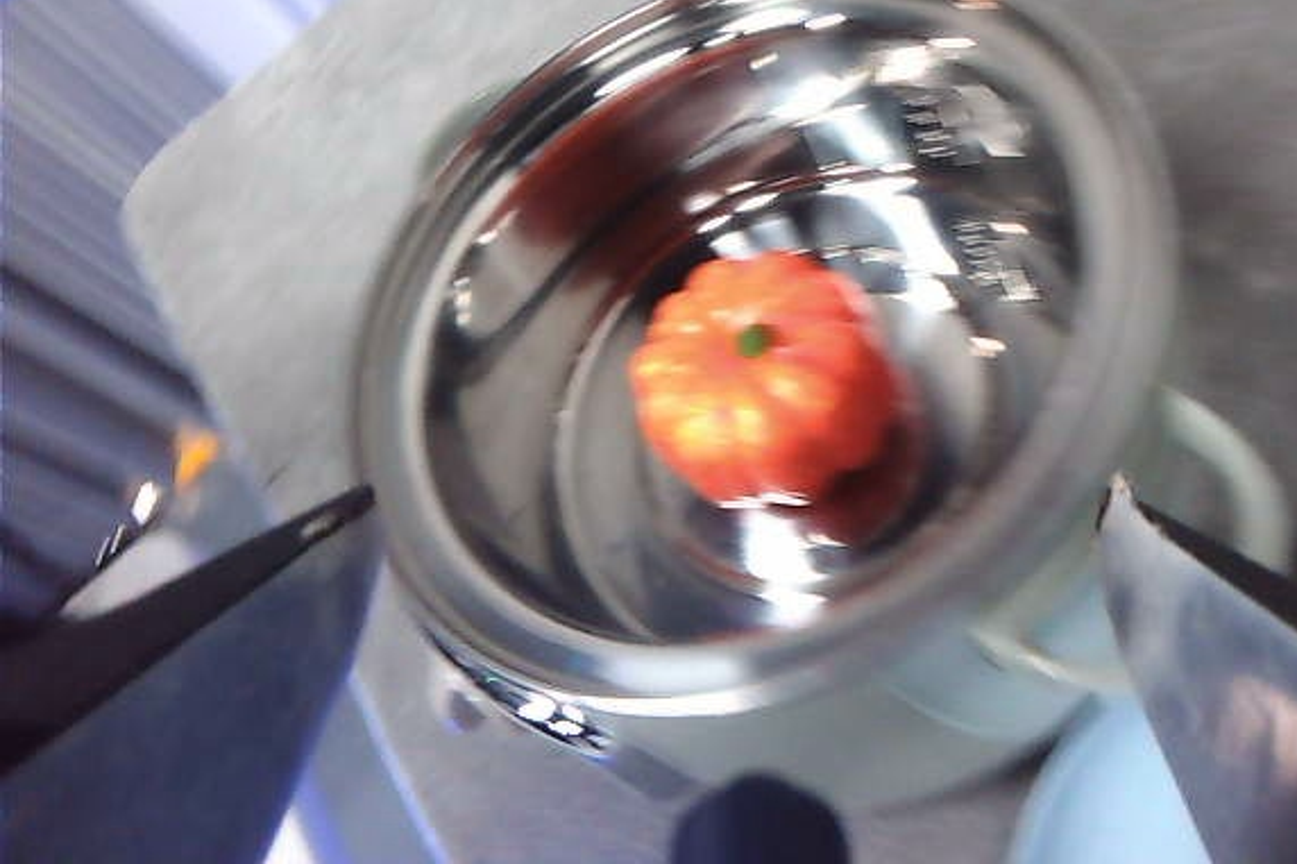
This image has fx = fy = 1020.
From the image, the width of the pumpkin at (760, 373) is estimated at 3 in.
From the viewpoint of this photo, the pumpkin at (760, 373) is 12 in away.
